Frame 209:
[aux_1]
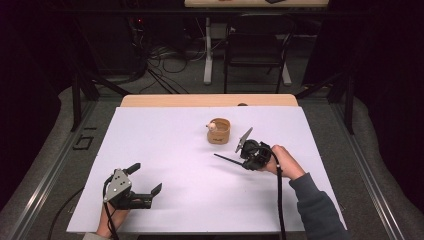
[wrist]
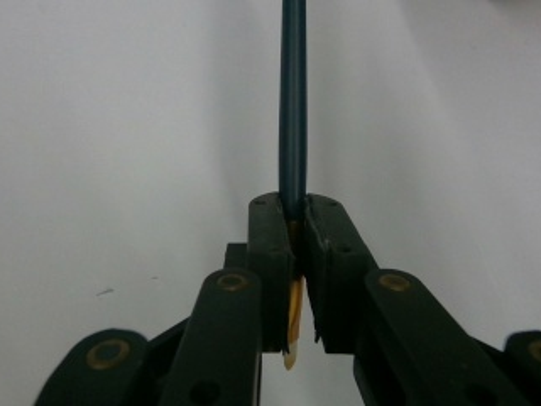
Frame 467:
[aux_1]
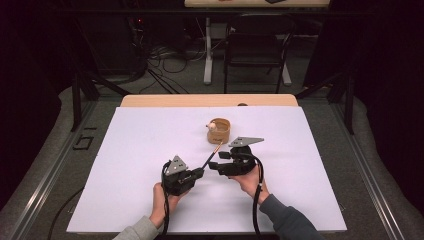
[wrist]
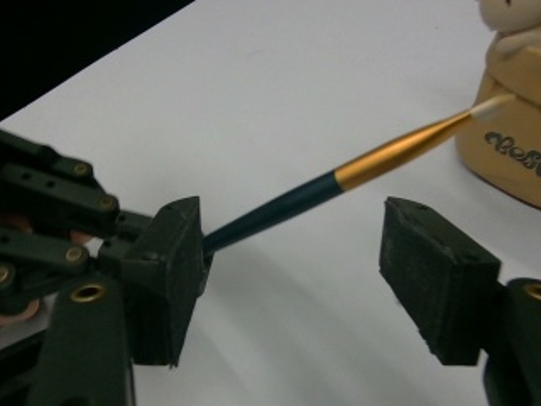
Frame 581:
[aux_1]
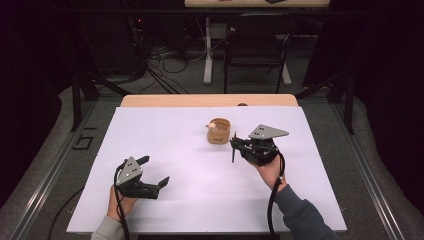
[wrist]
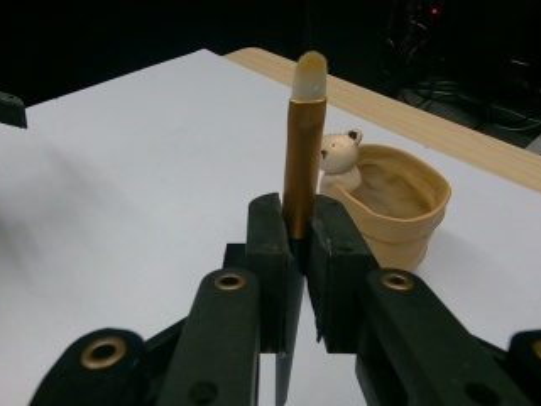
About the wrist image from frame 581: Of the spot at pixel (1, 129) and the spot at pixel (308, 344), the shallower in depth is the spot at pixel (308, 344).
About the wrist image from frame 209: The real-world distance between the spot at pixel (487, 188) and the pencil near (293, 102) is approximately 11.0 centimeters.
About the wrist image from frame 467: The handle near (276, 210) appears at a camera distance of 11.0 centimeters.
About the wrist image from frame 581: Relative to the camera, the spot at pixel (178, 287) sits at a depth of 26.7 centimeters.
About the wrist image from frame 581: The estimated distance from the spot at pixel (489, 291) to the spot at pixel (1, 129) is 53.0 centimeters.
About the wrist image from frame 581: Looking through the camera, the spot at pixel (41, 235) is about 30.5 centimeters away.
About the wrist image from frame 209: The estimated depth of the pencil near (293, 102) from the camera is 8.5 centimeters.
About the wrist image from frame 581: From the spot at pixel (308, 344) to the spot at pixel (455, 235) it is 15.2 centimeters.
